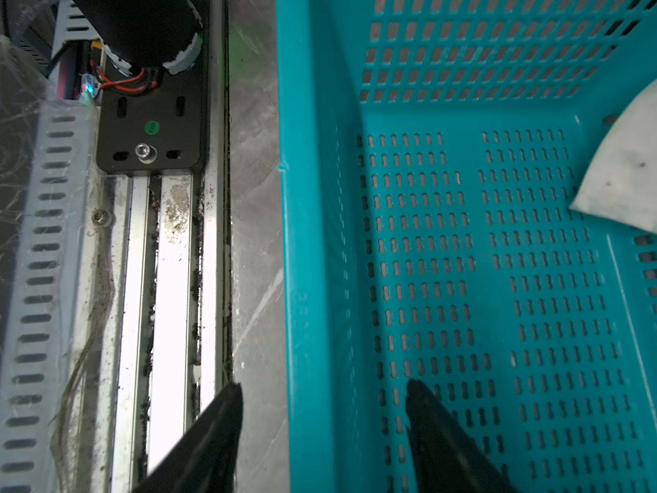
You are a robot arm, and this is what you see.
<question>Depth estimate for the spot at pixel (216, 209), please.</question>
<answer>19.3 cm</answer>
<question>what depth is the spot at pixel (231, 236) at</question>
<answer>19.2 cm</answer>
<question>how far away is the spot at pixel (605, 391) from the camera in this shot</question>
<answer>18.7 cm</answer>
<question>hey which is further back, the spot at pixel (556, 256) or the spot at pixel (432, 38)</question>
<answer>the spot at pixel (556, 256)</answer>
<question>Need depth of the spot at pixel (366, 267) from the camera.</question>
<answer>18.7 cm</answer>
<question>Estimate the camera's range to the spot at pixel (456, 351).</question>
<answer>18.4 cm</answer>
<question>Roughly how far is the spot at pixel (231, 236) from the spot at pixel (556, 256) in the actual scene?</question>
<answer>22.9 cm</answer>
